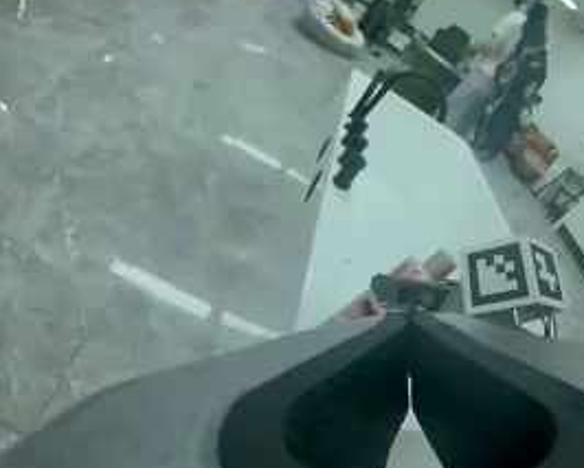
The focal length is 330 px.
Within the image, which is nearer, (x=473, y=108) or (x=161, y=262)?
(x=161, y=262)

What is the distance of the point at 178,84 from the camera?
5.624 feet

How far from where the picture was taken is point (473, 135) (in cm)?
188.5

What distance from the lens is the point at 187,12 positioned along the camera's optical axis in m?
2.327

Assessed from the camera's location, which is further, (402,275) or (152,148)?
(152,148)

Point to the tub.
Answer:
(444,271)

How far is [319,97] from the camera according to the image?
95.76 inches

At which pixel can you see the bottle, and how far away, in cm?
(398,297), 36.7 cm

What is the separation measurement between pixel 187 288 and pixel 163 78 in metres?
1.204

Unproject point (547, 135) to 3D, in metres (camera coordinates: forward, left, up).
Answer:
(3.901, -3.847, 1.373)

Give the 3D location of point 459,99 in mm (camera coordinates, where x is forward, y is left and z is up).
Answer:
(1875, -1091, 871)

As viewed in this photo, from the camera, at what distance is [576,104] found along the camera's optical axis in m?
3.460

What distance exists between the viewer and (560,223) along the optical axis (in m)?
3.071

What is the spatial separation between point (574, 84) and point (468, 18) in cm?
205.5

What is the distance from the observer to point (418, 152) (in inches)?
61.05

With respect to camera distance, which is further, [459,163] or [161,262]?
[459,163]

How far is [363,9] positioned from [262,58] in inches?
113.51

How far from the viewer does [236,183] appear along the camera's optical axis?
1480 millimetres

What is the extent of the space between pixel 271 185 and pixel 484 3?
15.169 feet
